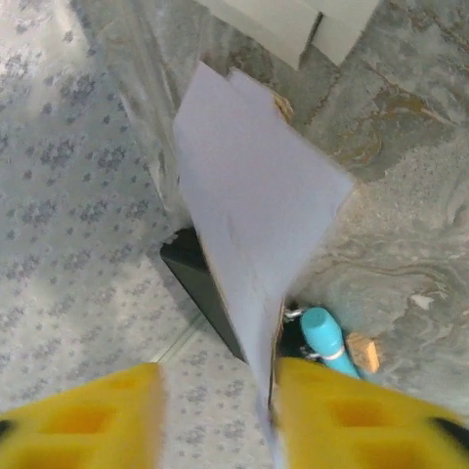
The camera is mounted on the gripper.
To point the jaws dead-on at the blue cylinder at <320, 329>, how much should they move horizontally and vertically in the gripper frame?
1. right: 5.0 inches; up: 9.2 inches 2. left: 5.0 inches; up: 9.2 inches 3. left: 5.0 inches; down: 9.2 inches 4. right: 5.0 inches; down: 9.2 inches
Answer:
4
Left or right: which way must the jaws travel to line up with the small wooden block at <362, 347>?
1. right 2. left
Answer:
1
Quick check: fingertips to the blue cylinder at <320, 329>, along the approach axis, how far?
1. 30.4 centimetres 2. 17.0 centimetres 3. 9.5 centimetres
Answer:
1
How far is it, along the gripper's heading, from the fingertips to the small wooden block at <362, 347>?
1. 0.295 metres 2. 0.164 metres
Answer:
1
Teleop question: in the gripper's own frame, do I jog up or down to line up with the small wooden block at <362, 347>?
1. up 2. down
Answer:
2
